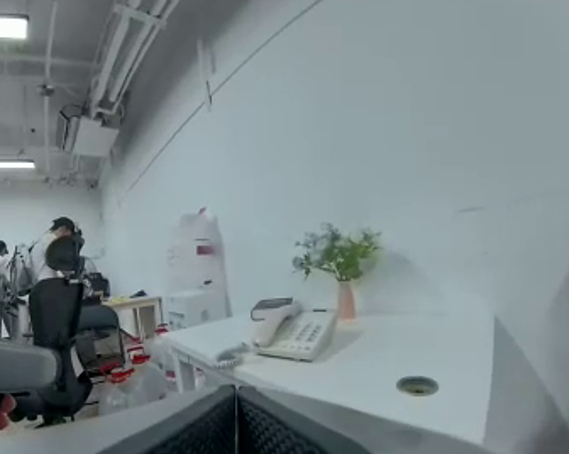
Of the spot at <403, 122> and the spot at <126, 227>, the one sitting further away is the spot at <126, 227>.
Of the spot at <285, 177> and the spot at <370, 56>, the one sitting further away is the spot at <285, 177>.
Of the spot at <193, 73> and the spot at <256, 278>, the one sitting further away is the spot at <193, 73>.
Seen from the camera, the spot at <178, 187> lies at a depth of 6.7 ft.
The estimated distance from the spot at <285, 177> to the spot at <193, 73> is 4.7 ft.
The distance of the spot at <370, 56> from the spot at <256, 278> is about 3.8 ft.
